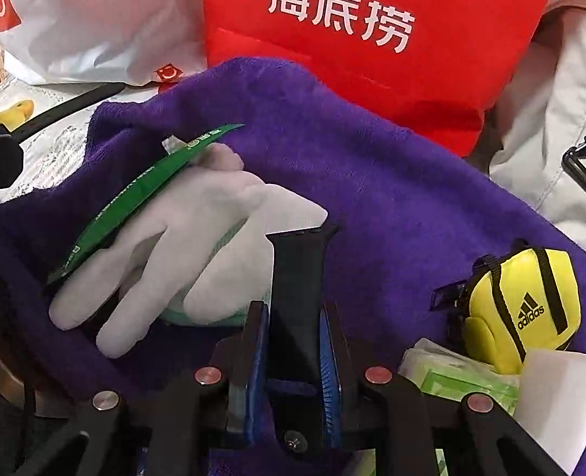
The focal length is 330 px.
Prompt: What is the depth value of the surface at column 223, row 1 in cm? Just the number.
Response: 19.4

Prompt: What is the depth value of the surface at column 234, row 140 in cm? Just the number.
Response: 21.3

Prompt: What is the depth value of the surface at column 324, row 173 in cm? Just the number.
Response: 20.6

Prompt: What is the depth value of the surface at column 235, row 289 in cm? Just the number.
Response: 14.0

Prompt: What is the depth value of the surface at column 427, row 173 in cm? Just the number.
Response: 19.2

Prompt: What is the depth value of the surface at column 560, row 122 in cm? Just the number.
Response: 15.2

